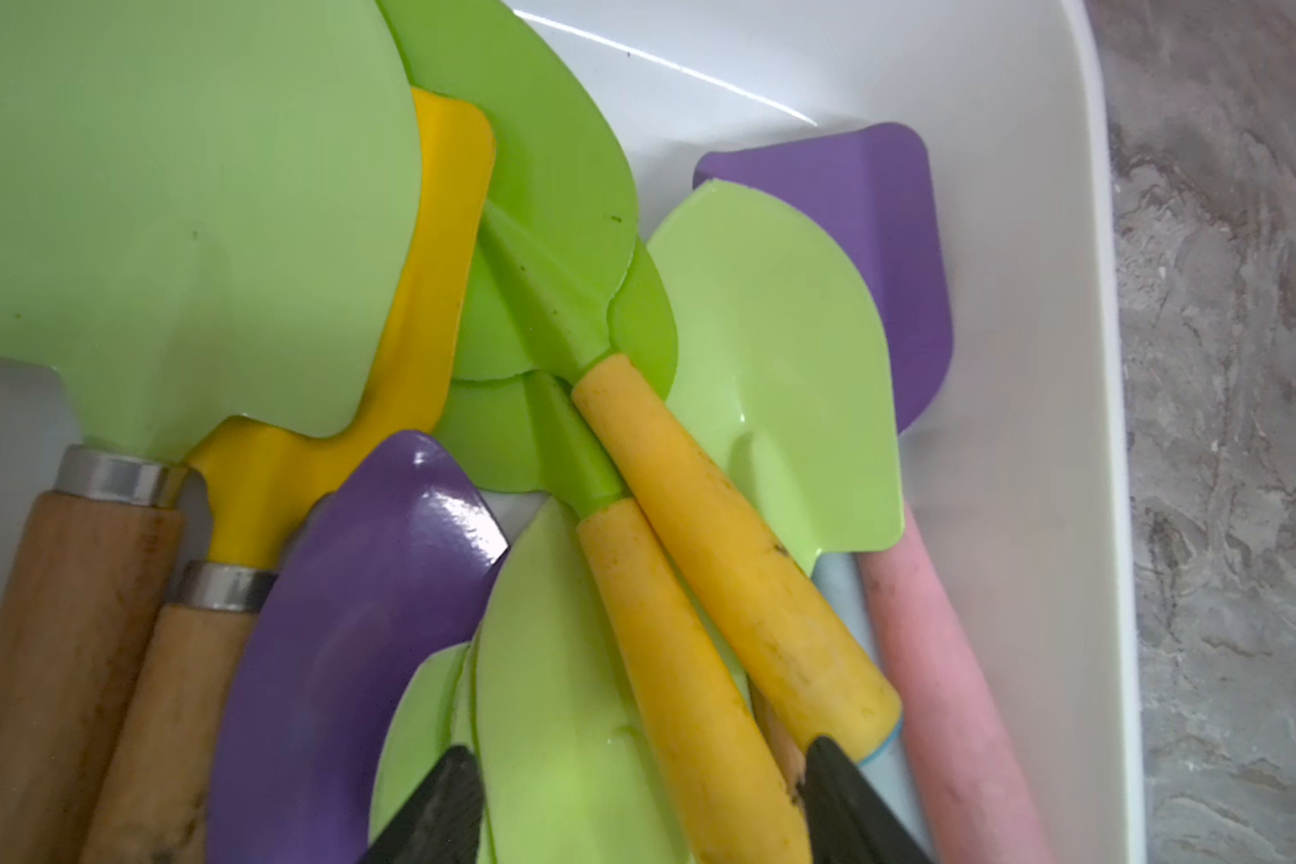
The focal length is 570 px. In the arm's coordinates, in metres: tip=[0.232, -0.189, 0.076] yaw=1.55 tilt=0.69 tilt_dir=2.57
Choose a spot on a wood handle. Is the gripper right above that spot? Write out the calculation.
Wood handle: pixel (90, 571)
Going straight down, the gripper lands at: (567, 688)
Gap right in the image ≈ -0.089 m
Gap up in the image ≈ 0.030 m
Image right, in the arm's axes = (cos(yaw), sin(yaw)) = (cos(1.55), sin(1.55)) = (0.021, 1.000)
Image up, in the arm's axes = (-sin(yaw), cos(yaw)) = (-1.000, 0.021)
Move = gap right × image right + gap up × image up = -0.089 × (0.021, 1.000) + 0.030 × (-1.000, 0.021) = (-0.032, -0.088) m
Goal = tip + move = (0.232, -0.189) + (-0.032, -0.088) = (0.200, -0.277) m
Distance to move = √((-0.032)² + (-0.088)²) = 0.094 m
Lined up (within 0.02 m)? 0.094 ≥ 0.02, so no
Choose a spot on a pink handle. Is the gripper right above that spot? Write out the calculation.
Pink handle: pixel (993, 848)
Going straight down, the gripper lands at: (567, 688)
Gap right in the image ≈ 0.086 m
Gap up in the image ≈ -0.031 m
Image right, in the arm's axes = (cos(yaw), sin(yaw)) = (cos(1.55), sin(1.55)) = (0.021, 1.000)
Image up, in the arm's axes = (-sin(yaw), cos(yaw)) = (-1.000, 0.021)
Move = gap right × image right + gap up × image up = 0.086 × (0.021, 1.000) + (-0.031) × (-1.000, 0.021) = (0.033, 0.085) m
Goal = tip + move = (0.232, -0.189) + (0.033, 0.085) = (0.265, -0.104) m
Distance to move = √(0.033² + 0.085²) = 0.091 m
Lined up (within 0.02 m)? 0.091 ≥ 0.02, so no
